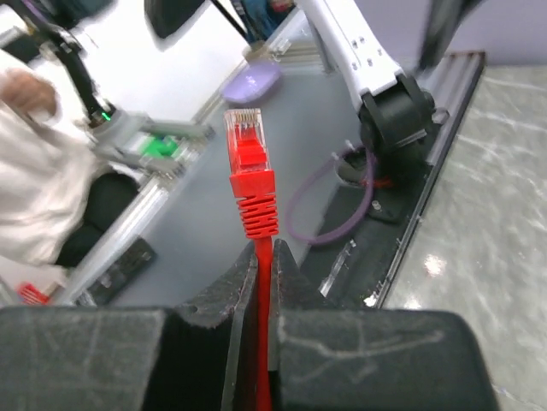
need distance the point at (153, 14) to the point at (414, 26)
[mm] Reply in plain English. That's roughly 657 millimetres.
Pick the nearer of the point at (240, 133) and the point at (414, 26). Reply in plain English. The point at (240, 133) is nearer.
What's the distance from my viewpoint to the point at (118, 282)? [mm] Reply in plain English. Looks like 608 millimetres.
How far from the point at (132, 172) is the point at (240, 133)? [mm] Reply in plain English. Just about 996 millimetres.
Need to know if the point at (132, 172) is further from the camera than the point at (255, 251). Yes.
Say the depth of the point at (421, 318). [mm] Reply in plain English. Its depth is about 33 millimetres.
